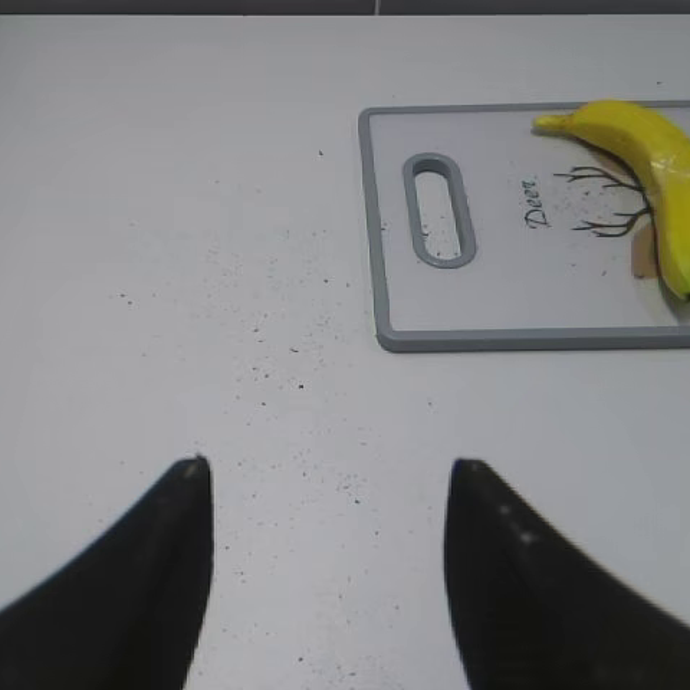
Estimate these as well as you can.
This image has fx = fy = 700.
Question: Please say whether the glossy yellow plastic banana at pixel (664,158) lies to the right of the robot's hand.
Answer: Yes

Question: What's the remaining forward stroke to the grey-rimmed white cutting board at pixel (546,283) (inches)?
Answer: Approximately 12.2 inches.

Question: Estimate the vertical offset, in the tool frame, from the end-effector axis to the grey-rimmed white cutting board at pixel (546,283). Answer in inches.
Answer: You'd move 2.2 inches down.

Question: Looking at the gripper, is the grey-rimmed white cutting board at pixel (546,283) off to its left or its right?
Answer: Going by the photo, right.

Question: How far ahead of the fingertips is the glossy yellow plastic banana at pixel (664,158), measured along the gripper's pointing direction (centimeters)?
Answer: Roughly 36.3 centimeters.

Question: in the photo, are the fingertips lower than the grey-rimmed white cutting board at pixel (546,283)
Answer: Yes.

